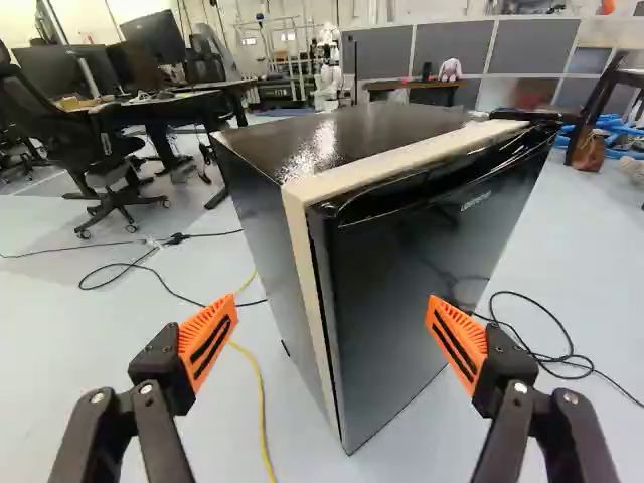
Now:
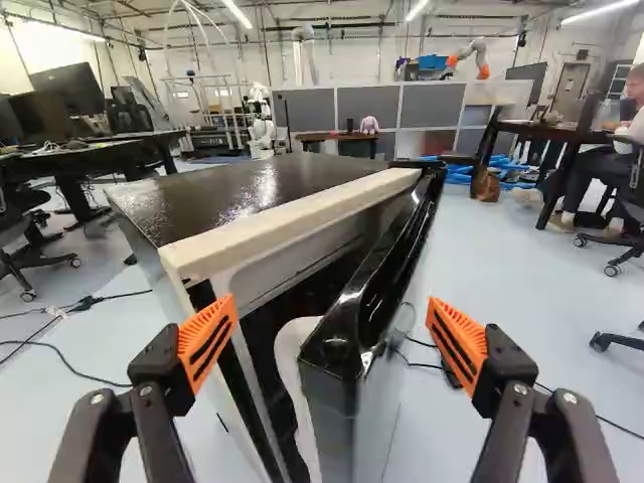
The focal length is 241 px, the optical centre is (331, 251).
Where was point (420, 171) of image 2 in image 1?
[528, 124]
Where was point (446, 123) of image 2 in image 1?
[548, 69]
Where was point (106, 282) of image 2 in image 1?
[191, 222]
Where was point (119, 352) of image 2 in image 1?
[209, 281]
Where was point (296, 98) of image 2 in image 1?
[368, 39]
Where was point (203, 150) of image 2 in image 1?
[268, 102]
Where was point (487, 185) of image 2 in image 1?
[589, 151]
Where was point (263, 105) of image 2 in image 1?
[332, 48]
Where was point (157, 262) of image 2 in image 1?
[276, 198]
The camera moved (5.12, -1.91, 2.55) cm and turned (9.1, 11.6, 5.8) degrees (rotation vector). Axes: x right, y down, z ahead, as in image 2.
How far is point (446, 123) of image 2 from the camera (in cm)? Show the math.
Match in image 1: (548, 69)
Lens distortion: too large to triangulate
Depth by eye ≈ 339.4 cm
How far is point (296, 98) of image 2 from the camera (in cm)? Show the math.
Match in image 1: (368, 39)
Lens distortion: small
With the camera's turn undone = (368, 39) rotated by (-9.1, -11.6, -5.8) degrees = (300, 99)
Disparity in x = 300 − 296 = 4 px, too small to triangulate
Depth by eye ≈ 291.0 cm
